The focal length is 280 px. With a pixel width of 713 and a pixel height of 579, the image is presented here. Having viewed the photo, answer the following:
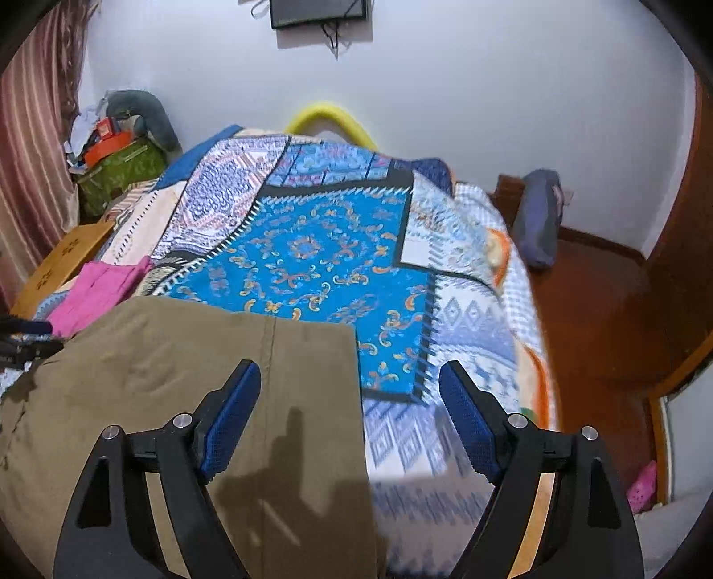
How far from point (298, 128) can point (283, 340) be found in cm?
123.9

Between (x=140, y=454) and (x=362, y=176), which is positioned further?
(x=362, y=176)

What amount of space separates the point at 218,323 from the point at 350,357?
0.103 metres

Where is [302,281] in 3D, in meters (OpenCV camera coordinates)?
(-0.042, -0.013, 0.255)

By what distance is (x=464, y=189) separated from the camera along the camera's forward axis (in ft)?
1.872

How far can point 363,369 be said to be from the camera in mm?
194

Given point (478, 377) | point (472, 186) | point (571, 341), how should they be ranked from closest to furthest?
1. point (478, 377)
2. point (472, 186)
3. point (571, 341)

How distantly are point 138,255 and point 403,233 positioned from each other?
44.3 cm

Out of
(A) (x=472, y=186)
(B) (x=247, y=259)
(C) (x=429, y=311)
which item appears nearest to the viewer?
(C) (x=429, y=311)

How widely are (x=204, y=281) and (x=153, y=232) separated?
27.9cm

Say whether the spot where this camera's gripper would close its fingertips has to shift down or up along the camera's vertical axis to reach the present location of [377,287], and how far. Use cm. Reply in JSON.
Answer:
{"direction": "up", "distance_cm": 4.3}

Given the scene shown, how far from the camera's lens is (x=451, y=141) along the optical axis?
105.6 cm

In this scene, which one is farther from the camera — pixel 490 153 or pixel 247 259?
pixel 490 153

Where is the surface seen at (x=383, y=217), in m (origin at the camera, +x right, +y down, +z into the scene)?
(0.040, -0.090, 0.307)

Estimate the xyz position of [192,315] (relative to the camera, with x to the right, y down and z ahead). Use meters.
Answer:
(-0.120, 0.015, 0.188)

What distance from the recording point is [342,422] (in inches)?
6.27

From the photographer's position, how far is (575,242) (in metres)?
1.186

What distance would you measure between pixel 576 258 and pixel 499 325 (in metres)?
1.420

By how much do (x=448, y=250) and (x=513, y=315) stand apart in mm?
134

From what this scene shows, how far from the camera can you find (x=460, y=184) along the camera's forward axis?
591 millimetres

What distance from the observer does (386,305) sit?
22.8 cm

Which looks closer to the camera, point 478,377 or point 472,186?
point 478,377

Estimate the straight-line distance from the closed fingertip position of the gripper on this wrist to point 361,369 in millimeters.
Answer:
67

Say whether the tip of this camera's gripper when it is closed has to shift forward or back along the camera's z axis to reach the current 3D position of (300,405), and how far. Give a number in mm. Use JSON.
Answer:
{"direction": "forward", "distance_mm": 33}

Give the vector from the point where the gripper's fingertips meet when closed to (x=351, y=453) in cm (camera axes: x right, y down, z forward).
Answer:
(0.1, 5.8, 1.6)

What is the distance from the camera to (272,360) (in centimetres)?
18.1

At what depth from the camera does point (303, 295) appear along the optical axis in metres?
0.243
